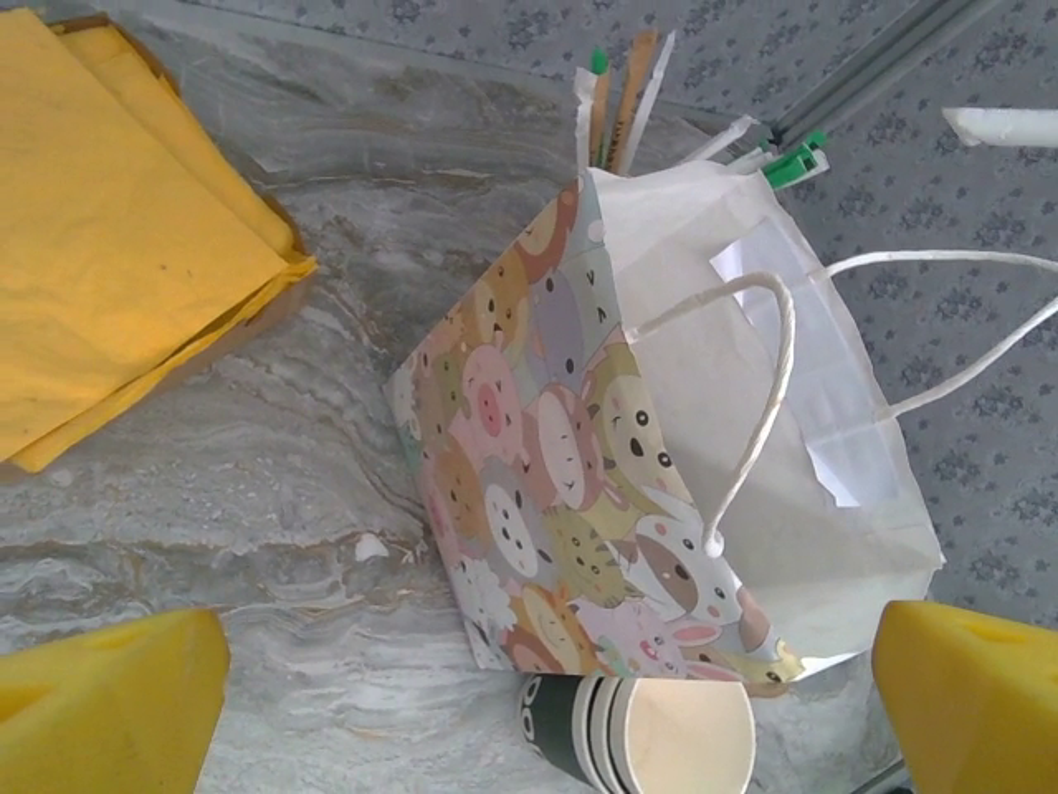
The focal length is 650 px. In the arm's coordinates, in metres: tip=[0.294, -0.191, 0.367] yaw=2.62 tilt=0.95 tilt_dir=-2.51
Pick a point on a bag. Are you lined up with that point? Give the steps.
Bag: pixel (582, 404)
Spot straight below the gripper: (255, 660)
Gap right in the image: about 0.081 m
Gap up in the image: about 0.094 m
Image right, in the arm's axes = (cos(yaw), sin(yaw)) = (cos(2.62), sin(2.62)) = (-0.867, 0.498)
Image up, in the arm's axes = (-sin(yaw), cos(yaw)) = (-0.498, -0.867)
Move = gap right * image right + gap up * image up = 0.081 * (-0.867, 0.498) + 0.094 * (-0.498, -0.867) = (-0.117, -0.041) m
New position = tip + move = (0.294, -0.191) + (-0.117, -0.041) = (0.177, -0.232) m
Length of the move = sqrt((-0.117)^2 + (-0.041)^2) = 0.124 m
Lined up (within 0.02 m)? 0.124 >= 0.02, so no
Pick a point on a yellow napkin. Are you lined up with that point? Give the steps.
Yellow napkin: pixel (129, 265)
Spot straight below the gripper: (255, 660)
Gap right in the image: about -0.105 m
Gap up in the image: about 0.203 m
Image right, in the arm's axes = (cos(yaw), sin(yaw)) = (cos(2.62), sin(2.62)) = (-0.867, 0.498)
Image up, in the arm's axes = (-sin(yaw), cos(yaw)) = (-0.498, -0.867)
Move = gap right * image right + gap up * image up = -0.105 * (-0.867, 0.498) + 0.203 * (-0.498, -0.867) = (-0.010, -0.228) m
New position = tip + move = (0.294, -0.191) + (-0.010, -0.228) = (0.284, -0.419) m
Length of the move = sqrt((-0.010)^2 + (-0.228)^2) = 0.228 m
Lined up (within 0.02 m)? 0.228 >= 0.02, so no
